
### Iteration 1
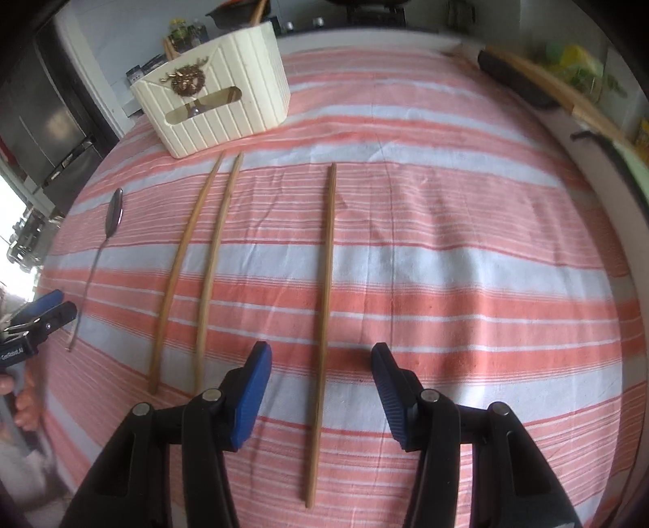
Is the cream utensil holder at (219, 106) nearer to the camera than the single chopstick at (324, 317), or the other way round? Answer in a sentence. In the depth comparison of the single chopstick at (324, 317) and the cream utensil holder at (219, 106), the closer one is the single chopstick.
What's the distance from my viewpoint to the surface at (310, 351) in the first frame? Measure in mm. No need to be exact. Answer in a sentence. The distance between the camera and the surface at (310, 351) in the first frame comes out to 129 mm.

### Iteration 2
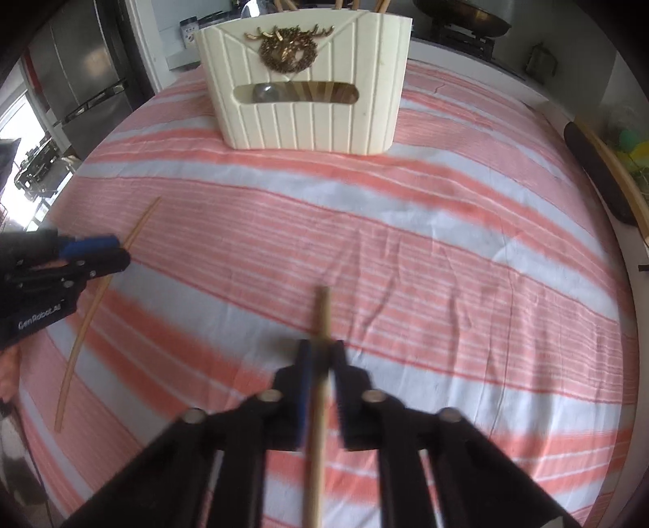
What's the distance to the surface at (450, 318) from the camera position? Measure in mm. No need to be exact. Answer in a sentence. The distance between the lens and the surface at (450, 318) is 129 mm.
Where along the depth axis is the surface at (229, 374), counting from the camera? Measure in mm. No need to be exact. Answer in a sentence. The surface at (229, 374) is at a depth of 119 mm.
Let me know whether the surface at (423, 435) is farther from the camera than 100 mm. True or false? False.
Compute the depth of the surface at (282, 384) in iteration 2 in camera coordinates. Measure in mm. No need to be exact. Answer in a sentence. In camera coordinates, the surface at (282, 384) in iteration 2 has a depth of 86 mm.
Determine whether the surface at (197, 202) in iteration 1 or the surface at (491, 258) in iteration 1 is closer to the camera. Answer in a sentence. Weighing the surface at (197, 202) in iteration 1 against the surface at (491, 258) in iteration 1 for camera distance, the nearer is the surface at (491, 258) in iteration 1.
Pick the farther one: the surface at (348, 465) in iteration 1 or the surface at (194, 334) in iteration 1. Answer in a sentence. From the camera's viewpoint, the farther of the surface at (348, 465) in iteration 1 and the surface at (194, 334) in iteration 1 is the surface at (194, 334) in iteration 1.
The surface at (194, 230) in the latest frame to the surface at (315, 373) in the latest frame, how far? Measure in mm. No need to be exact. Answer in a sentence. Measured in 3D, the distance from the surface at (194, 230) in the latest frame to the surface at (315, 373) in the latest frame is 126 mm.
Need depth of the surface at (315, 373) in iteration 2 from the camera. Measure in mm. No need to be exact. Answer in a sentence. From where the picture was taken, the surface at (315, 373) in iteration 2 is about 120 mm away.
